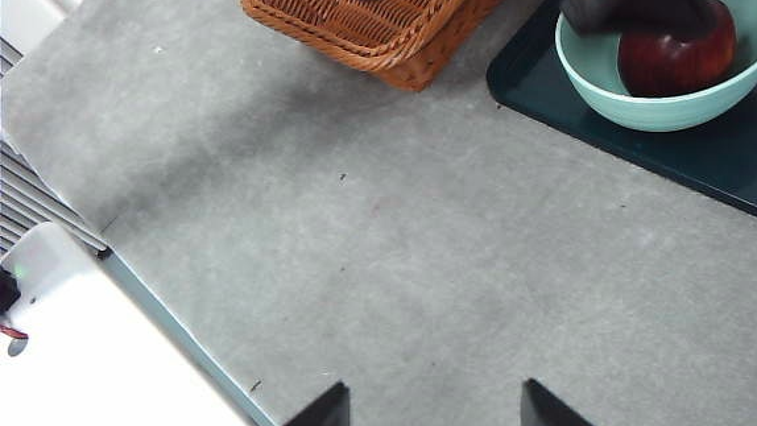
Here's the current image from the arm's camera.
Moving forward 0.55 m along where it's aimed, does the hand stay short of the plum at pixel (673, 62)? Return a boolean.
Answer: False
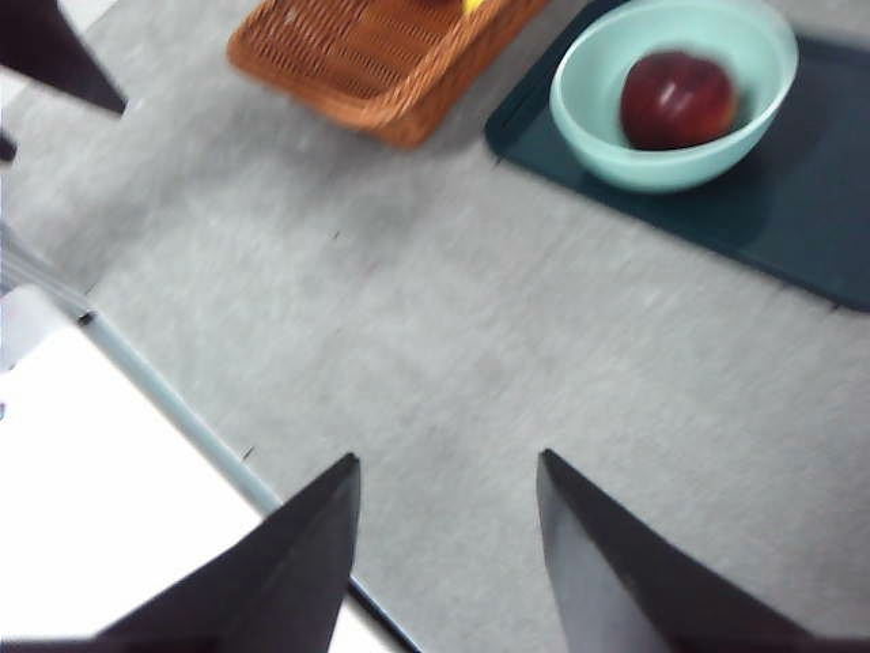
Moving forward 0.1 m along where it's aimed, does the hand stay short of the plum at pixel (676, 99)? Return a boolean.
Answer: True
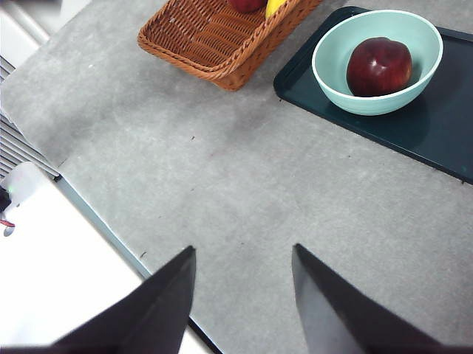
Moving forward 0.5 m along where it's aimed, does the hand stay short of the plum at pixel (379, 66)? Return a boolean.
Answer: False
